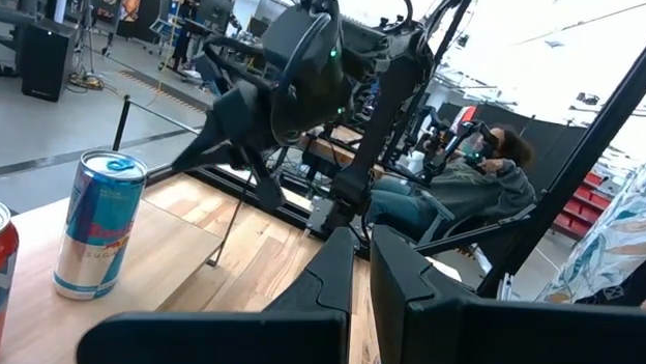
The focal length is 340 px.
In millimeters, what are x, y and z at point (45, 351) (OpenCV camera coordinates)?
(-219, 133, 259)

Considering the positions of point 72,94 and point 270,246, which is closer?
point 270,246

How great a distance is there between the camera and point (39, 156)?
2218 millimetres

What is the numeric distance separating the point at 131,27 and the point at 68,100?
277.9 cm

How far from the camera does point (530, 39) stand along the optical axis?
4443mm

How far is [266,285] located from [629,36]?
4.99 m

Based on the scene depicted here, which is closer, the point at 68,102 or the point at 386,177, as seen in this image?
the point at 386,177

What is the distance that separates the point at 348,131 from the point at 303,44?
193.0 centimetres

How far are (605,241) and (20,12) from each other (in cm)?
506.5

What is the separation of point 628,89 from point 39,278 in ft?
2.97

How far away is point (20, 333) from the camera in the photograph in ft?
0.86

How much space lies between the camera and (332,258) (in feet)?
0.26

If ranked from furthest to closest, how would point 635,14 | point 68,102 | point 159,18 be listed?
point 159,18 → point 635,14 → point 68,102

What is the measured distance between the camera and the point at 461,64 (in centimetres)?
489.8

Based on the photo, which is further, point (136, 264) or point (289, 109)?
point (136, 264)

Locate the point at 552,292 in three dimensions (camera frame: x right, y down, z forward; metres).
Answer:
(1.784, 0.862, 2.569)

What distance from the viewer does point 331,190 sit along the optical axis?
2.381 feet

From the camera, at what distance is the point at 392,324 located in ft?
0.23

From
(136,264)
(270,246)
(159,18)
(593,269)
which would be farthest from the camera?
(159,18)

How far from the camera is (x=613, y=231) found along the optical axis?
2.19 metres

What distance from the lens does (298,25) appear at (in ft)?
1.01

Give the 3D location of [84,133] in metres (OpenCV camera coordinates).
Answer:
(-1.995, -0.406, 2.781)

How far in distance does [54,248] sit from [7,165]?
229.9 cm
